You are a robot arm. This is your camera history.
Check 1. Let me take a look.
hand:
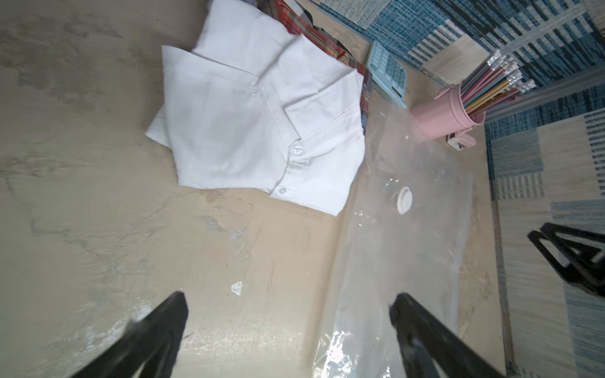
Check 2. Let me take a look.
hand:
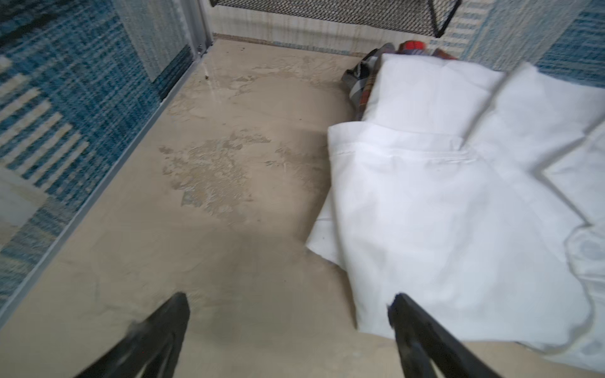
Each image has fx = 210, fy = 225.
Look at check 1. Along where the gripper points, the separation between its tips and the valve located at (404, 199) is 34.5cm.
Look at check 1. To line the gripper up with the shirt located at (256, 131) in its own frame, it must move 1.9cm up.
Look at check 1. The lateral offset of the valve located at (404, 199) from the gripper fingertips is 24.1cm to the right.
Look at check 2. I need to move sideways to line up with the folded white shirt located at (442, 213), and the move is 11.4cm to the right.
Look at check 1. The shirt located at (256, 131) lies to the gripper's left.
